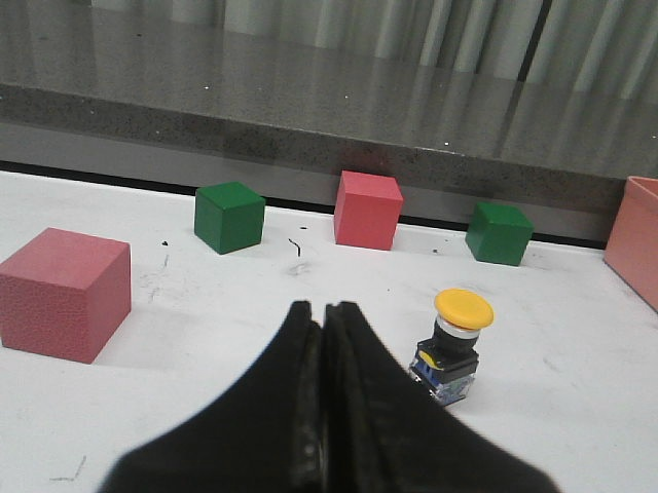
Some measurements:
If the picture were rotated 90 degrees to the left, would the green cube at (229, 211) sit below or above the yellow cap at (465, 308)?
below
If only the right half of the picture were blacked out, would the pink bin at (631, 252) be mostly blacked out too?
yes
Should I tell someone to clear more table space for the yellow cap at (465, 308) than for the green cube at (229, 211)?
no
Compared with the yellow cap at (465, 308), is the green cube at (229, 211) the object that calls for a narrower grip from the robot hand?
no
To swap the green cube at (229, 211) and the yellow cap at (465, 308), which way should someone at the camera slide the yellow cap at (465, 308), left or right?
left
